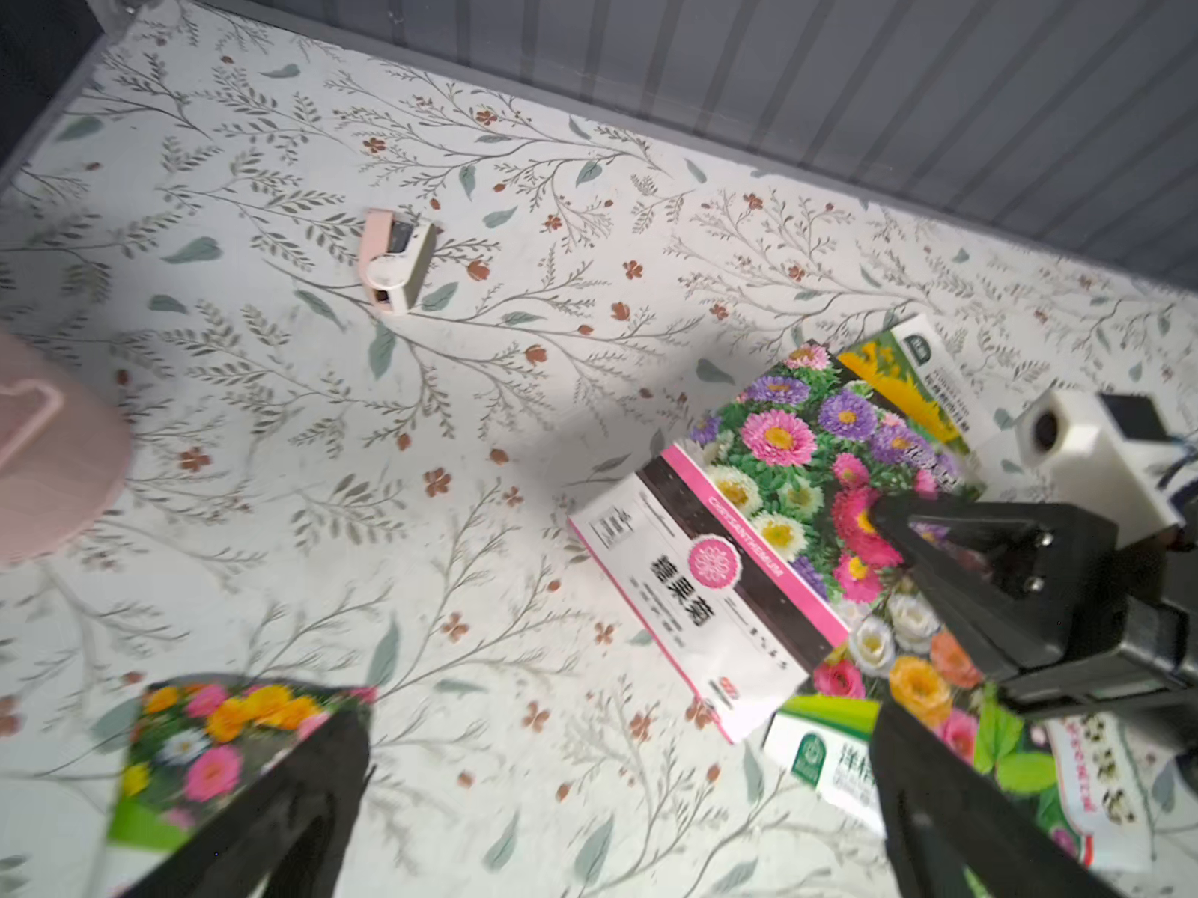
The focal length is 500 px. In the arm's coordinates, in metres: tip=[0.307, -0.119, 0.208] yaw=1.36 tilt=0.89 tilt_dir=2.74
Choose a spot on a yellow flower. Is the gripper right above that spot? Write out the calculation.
Yellow flower: pixel (162, 700)
Where the gripper would land: (525, 695)
Error right in the image ≈ -0.169 m
Error up in the image ≈ 0.000 m
Image right, in the arm's axes = (cos(yaw), sin(yaw)) = (cos(1.36), sin(1.36)) = (0.209, 0.978)
Image up, in the arm's axes = (-sin(yaw), cos(yaw)) = (-0.978, 0.209)
Move = error right · image right + error up · image up = -0.169 · (0.209, 0.978) + 0.000 · (-0.978, 0.209) = (-0.035, -0.165) m
Target = tip + move = (0.307, -0.119) + (-0.035, -0.165) = (0.272, -0.284) m
Length of the move = √((-0.035)² + (-0.165)²) = 0.169 m
Lined up (within 0.02 m)? 0.169 ≥ 0.02, so no
